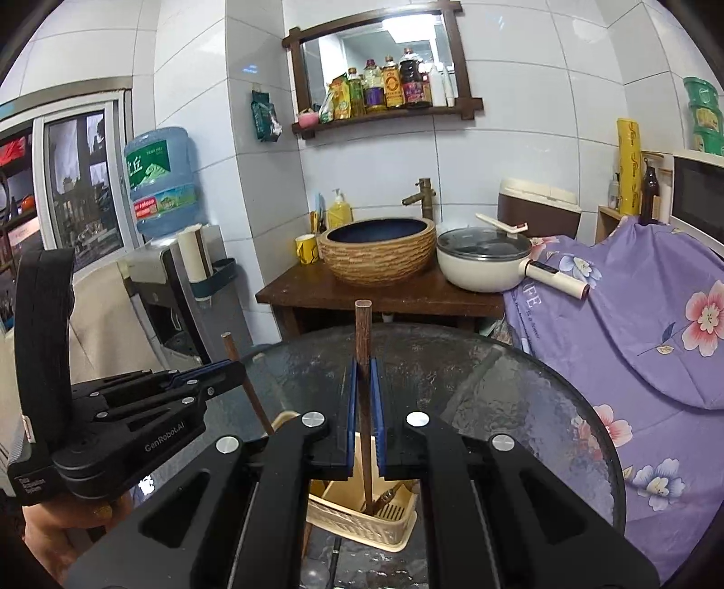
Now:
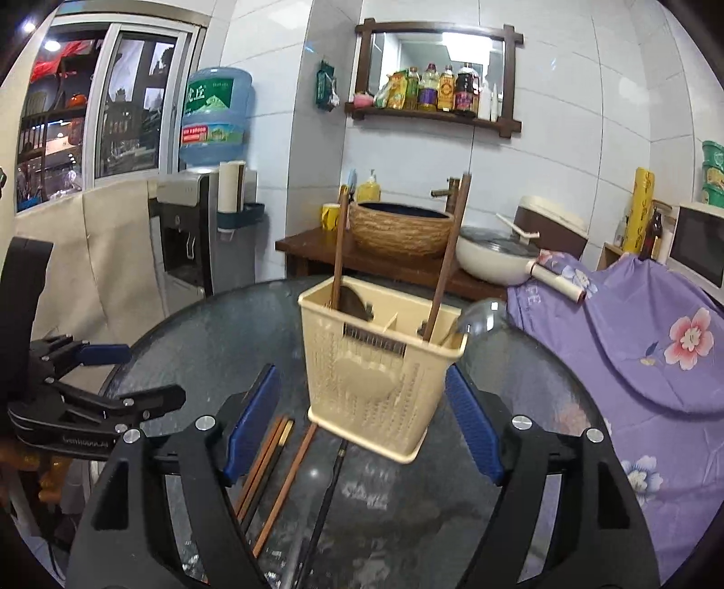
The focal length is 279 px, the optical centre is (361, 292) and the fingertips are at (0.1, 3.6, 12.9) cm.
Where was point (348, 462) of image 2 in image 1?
[344, 556]
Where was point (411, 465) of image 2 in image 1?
[403, 551]
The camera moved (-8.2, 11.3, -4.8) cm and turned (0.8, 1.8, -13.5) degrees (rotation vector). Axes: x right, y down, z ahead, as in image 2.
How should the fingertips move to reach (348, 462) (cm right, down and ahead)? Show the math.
Match in image 1: (344, 556)
Lens distortion: too large to triangulate
Depth by eye ~ 25.0 cm
Right of the camera ~ -1.4 cm
Down from the camera ~ 17.6 cm
Offset = (right, down, depth) - fingertips = (-1.4, 17.6, 25.0) - (0.1, 3.6, 12.9) = (-1.5, 14.0, 12.1) cm
Between the fingers? no
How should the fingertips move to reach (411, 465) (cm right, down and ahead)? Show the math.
Match in image 1: (403, 551)
Lens distortion: too large to triangulate
Depth by eye ~ 25.1 cm
Right of the camera ~ 5.2 cm
Down from the camera ~ 18.3 cm
Offset = (right, down, depth) - fingertips = (5.2, 18.3, 25.1) - (0.1, 3.6, 12.9) = (5.1, 14.7, 12.2) cm
Between the fingers? no
